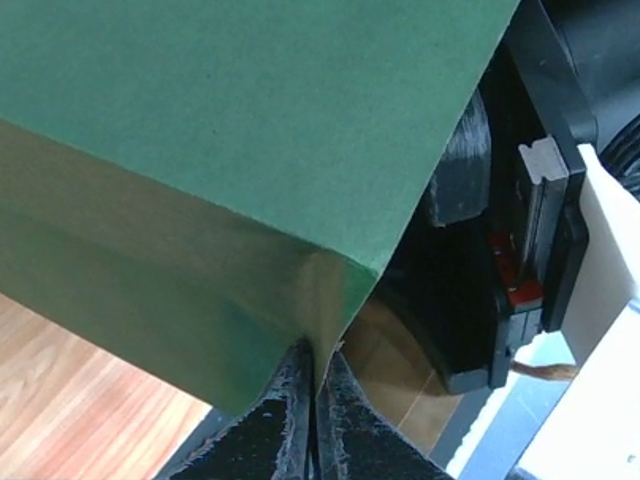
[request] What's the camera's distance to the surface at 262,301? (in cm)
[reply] It's roughly 13.7 centimeters from the lens.
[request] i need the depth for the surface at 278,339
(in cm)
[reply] About 14.7 centimeters from the camera.
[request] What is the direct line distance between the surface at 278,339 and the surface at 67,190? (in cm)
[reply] It's about 5.4 centimeters.
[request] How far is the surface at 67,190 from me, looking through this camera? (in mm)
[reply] The camera is 142 millimeters from the surface at 67,190.
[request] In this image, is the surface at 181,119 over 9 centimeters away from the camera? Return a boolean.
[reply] True
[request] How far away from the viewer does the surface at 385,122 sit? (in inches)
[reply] Estimated at 4.6 inches.
